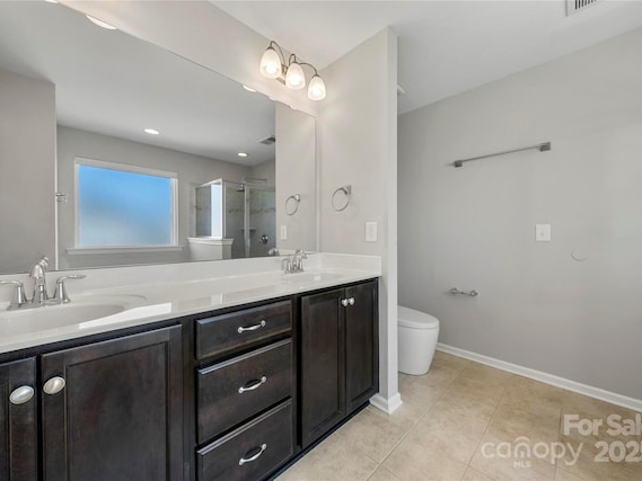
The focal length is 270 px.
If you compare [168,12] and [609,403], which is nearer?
[168,12]

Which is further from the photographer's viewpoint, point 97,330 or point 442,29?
point 442,29

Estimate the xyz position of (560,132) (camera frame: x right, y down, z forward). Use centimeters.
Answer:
(169, -76, 191)

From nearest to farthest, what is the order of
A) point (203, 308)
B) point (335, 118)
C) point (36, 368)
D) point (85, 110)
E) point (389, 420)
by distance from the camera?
point (36, 368) → point (203, 308) → point (85, 110) → point (389, 420) → point (335, 118)

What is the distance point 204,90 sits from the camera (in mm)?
1491

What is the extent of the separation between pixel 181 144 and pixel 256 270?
2.76ft

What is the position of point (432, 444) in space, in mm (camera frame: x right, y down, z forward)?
(575, 1054, 1386)

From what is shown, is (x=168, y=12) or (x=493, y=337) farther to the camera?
(x=493, y=337)

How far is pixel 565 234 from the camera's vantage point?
1.89m

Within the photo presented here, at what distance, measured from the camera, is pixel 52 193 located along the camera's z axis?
109 cm

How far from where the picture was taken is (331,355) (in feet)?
4.48

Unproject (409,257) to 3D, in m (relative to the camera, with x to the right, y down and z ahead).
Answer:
(0.89, 0.17, 2.71)

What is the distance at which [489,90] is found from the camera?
2.22 m

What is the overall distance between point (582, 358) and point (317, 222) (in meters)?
2.05

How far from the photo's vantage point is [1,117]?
3.22 ft

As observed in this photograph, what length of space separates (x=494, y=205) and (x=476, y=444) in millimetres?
1681

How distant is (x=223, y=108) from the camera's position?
5.25ft

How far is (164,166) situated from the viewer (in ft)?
4.51

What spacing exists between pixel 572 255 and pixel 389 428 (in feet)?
5.56

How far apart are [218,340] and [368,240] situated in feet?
3.64

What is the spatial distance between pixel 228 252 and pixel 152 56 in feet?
3.46

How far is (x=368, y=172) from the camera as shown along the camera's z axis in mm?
1738

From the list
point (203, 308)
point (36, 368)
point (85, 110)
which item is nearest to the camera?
point (36, 368)
